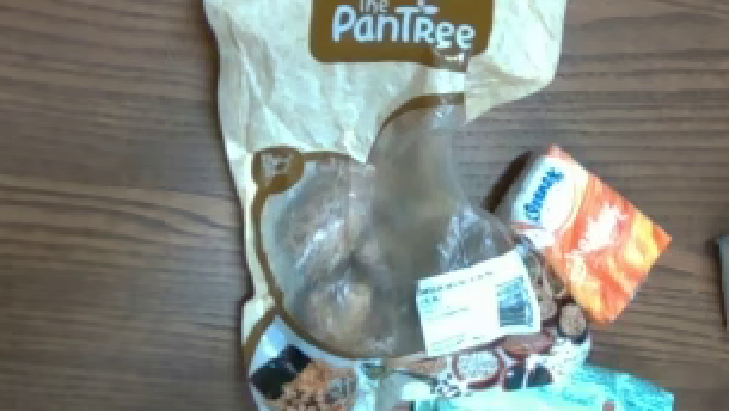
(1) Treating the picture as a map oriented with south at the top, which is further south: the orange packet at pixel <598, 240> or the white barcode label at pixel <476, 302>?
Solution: the orange packet
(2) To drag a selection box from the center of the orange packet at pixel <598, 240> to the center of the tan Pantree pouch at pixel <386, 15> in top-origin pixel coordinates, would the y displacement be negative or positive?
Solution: negative
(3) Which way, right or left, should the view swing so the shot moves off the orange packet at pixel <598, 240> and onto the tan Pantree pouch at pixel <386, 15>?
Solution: left
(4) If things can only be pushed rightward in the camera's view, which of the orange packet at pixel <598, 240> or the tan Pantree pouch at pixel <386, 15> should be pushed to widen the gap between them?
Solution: the orange packet
